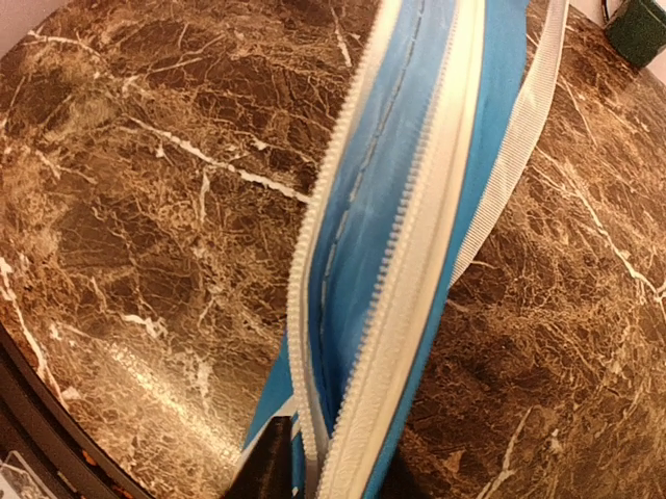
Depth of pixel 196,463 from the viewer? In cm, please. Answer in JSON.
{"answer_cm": 16.9}
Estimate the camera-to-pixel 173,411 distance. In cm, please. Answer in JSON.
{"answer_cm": 17.7}
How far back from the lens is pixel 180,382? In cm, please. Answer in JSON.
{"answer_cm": 18.2}
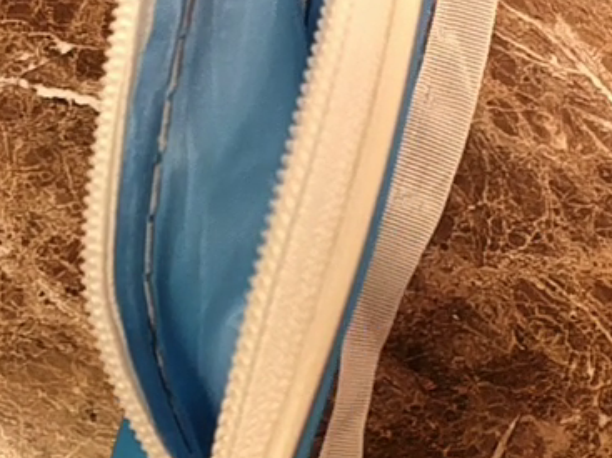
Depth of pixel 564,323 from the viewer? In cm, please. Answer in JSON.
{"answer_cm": 21.7}
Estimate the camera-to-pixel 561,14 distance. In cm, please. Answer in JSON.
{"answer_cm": 27.2}
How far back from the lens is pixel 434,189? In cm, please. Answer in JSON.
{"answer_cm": 22.9}
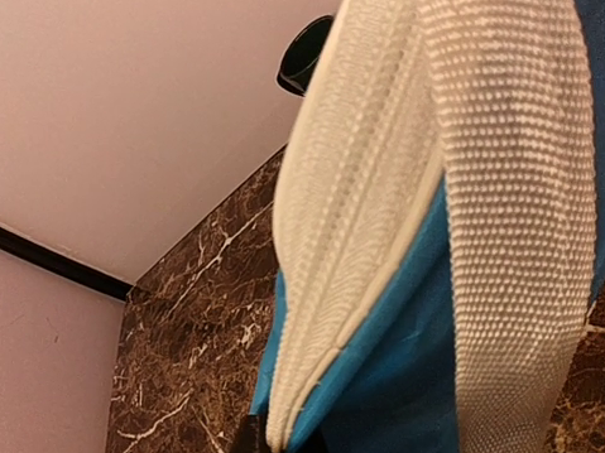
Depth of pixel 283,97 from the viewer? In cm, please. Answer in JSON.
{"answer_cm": 54.7}
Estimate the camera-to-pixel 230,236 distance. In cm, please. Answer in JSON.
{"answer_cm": 57.9}
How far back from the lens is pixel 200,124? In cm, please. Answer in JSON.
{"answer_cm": 57.2}
